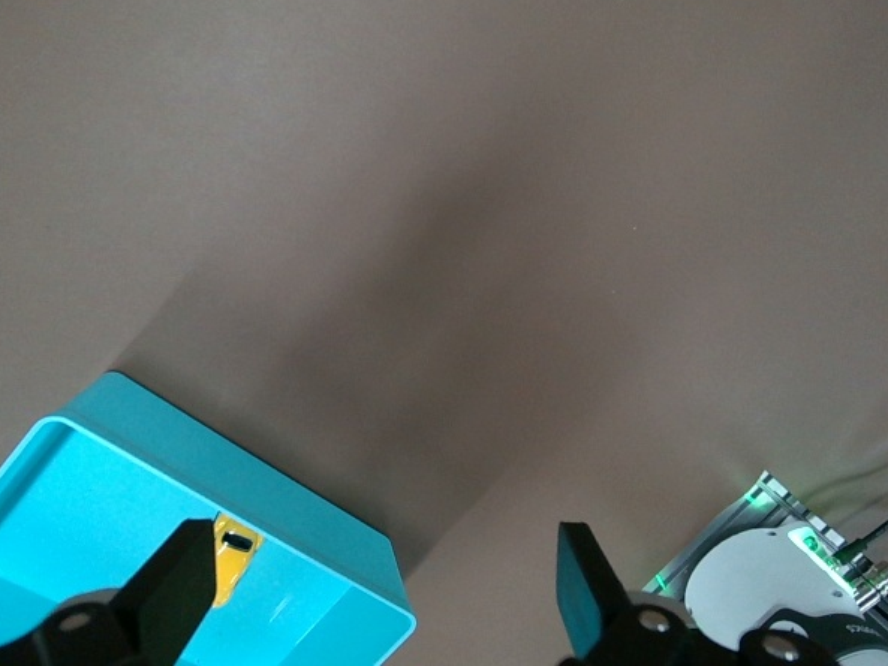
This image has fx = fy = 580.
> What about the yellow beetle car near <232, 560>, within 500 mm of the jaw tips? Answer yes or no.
yes
